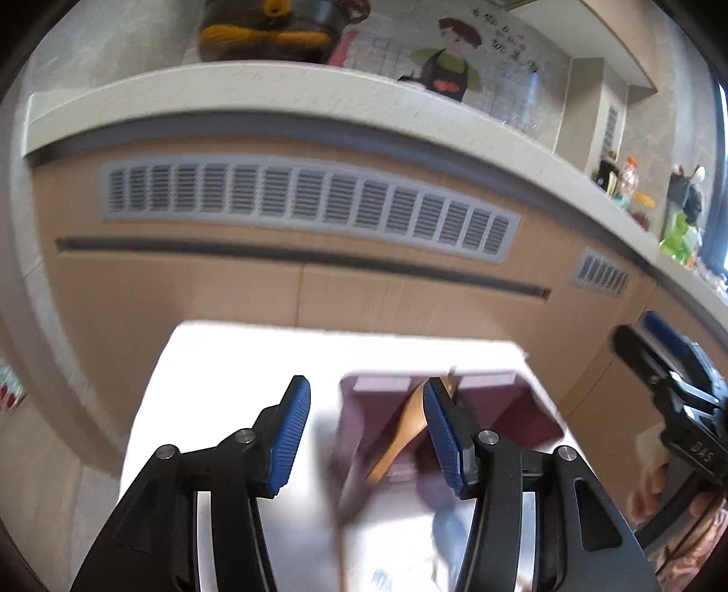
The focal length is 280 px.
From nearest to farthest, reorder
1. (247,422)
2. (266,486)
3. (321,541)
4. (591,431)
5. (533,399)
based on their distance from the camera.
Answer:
(266,486), (321,541), (533,399), (247,422), (591,431)

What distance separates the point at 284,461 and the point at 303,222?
282 mm

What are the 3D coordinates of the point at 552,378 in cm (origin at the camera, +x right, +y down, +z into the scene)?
(51.8, 19.5, 63.1)

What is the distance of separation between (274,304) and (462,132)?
0.322 meters

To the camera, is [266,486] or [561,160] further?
[561,160]

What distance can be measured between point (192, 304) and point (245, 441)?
345mm

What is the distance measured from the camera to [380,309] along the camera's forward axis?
1.320ft

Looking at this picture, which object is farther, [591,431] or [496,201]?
[591,431]

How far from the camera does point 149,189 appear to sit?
244 millimetres

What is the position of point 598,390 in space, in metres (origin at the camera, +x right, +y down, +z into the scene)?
(0.725, 0.254, 0.614)

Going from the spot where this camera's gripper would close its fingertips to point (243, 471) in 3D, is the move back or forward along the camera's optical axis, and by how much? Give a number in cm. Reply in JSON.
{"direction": "back", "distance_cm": 6.9}

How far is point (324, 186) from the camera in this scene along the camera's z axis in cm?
29.3

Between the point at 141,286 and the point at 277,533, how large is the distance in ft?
1.185

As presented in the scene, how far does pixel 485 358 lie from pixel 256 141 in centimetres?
45.1

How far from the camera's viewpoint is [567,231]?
1.234ft

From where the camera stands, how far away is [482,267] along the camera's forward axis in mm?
388

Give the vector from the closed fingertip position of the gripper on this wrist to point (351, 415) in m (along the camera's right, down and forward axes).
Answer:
(-0.008, 0.034, 0.040)

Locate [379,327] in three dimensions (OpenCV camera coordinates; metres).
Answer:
(0.022, 0.028, 0.419)

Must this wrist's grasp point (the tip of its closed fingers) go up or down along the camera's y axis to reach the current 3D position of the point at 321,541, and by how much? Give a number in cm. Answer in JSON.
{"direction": "down", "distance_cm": 15.6}

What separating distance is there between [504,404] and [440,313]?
0.678 feet

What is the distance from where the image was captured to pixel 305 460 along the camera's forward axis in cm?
23.2

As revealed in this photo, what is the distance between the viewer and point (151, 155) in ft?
0.728

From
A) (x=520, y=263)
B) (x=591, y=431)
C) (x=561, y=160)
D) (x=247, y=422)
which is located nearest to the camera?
(x=247, y=422)

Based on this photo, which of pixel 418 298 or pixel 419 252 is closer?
pixel 419 252

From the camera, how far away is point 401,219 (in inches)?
13.00

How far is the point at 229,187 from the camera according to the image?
27.1 centimetres

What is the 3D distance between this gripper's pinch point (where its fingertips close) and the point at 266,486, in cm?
7.6
